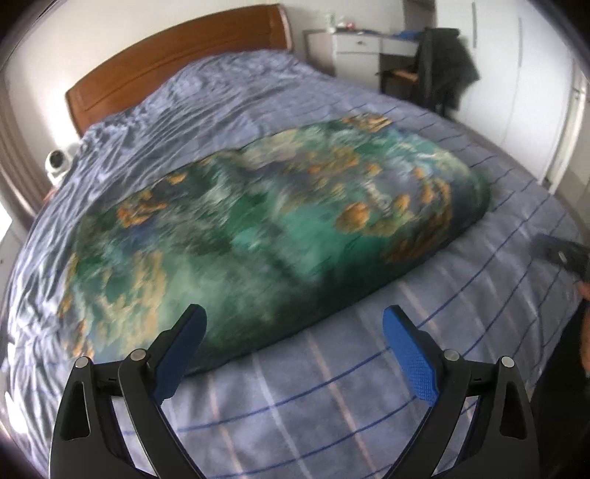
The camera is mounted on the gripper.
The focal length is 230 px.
How much further away from here is the surface at (x=176, y=86) than the striped blue bedspread near (x=369, y=387)? (Unit: centimeters) Round it. Digits only. 85
How much further away from here is the surface at (x=216, y=85) than the surface at (x=156, y=320)? (Unit: centimeters) Round it. Digits only. 83
How much further away from here is the surface at (x=237, y=66) than the surface at (x=284, y=357)? (Unit: centimeters) Round it. Digits only. 85
The surface at (x=250, y=299) — depth? (Unit: centimeters) Round it. Digits only. 15
